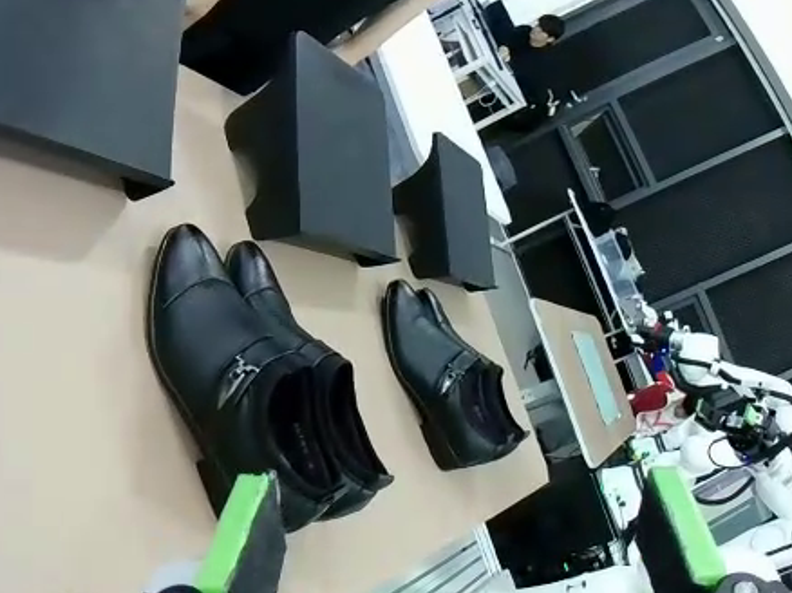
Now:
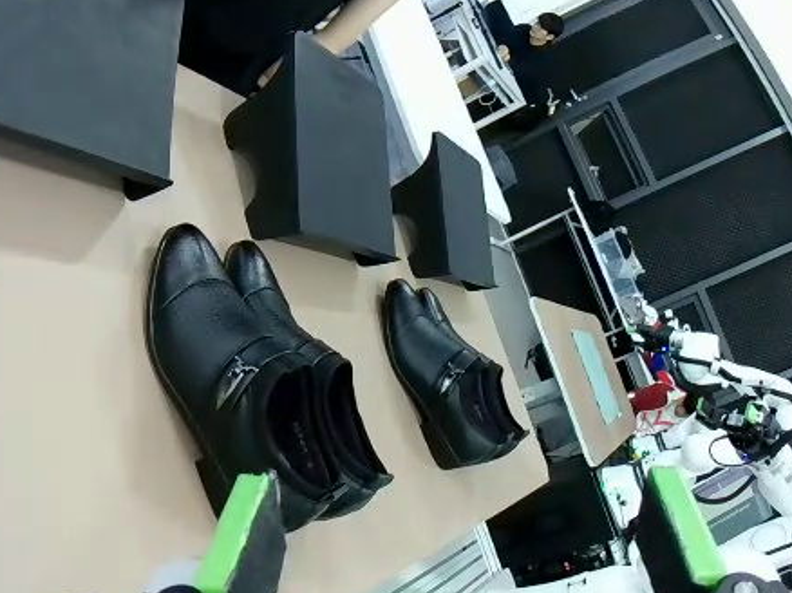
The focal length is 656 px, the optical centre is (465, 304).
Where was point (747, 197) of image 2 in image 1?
[747, 199]
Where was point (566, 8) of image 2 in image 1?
[567, 9]
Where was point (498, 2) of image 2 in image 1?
[498, 3]
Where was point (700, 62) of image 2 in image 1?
[701, 63]
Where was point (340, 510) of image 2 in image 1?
[341, 511]
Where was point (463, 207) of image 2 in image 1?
[464, 207]
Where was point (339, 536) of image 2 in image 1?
[339, 536]
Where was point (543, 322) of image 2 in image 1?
[543, 323]
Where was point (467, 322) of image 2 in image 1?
[467, 323]
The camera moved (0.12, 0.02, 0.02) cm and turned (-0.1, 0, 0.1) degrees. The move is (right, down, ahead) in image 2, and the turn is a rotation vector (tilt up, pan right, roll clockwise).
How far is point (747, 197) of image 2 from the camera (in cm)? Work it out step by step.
In image 1: (747, 199)
Lens distortion: too large to triangulate
Estimated depth ≈ 424.4 cm
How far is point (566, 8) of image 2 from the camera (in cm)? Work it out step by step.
In image 1: (567, 9)
Lens distortion: too large to triangulate
Estimated depth ≈ 462.4 cm
